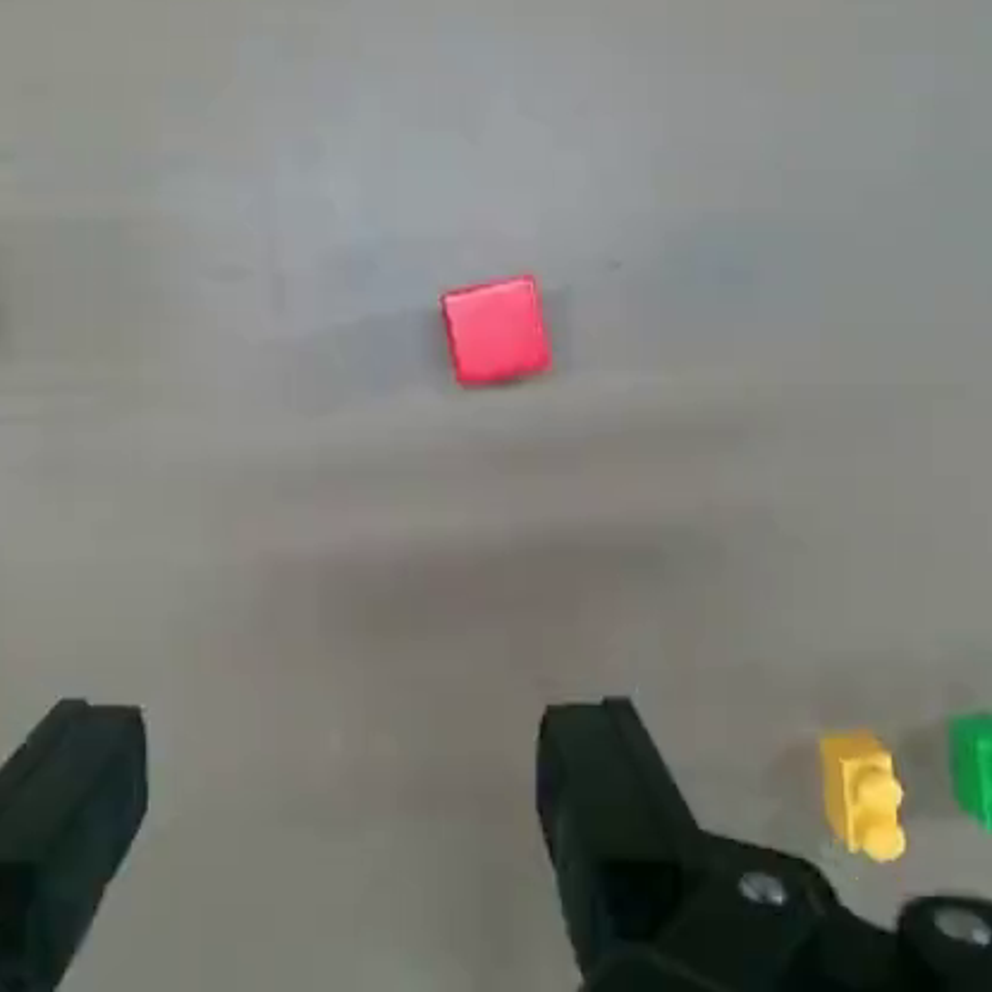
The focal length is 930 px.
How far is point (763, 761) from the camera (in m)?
0.619
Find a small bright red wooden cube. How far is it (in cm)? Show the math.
Position in the image: (498, 333)
Endpoints: (487, 285), (506, 381)
Span in the image = √((506 − 487)² + (381 − 285)²) = 98 px
Real span ≈ 5.1 cm
Depth = focal length × real span / span in the image = 930 × 5.1 / 98 = 48.4 cm
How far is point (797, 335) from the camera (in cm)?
58.5
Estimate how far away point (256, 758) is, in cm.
62.8
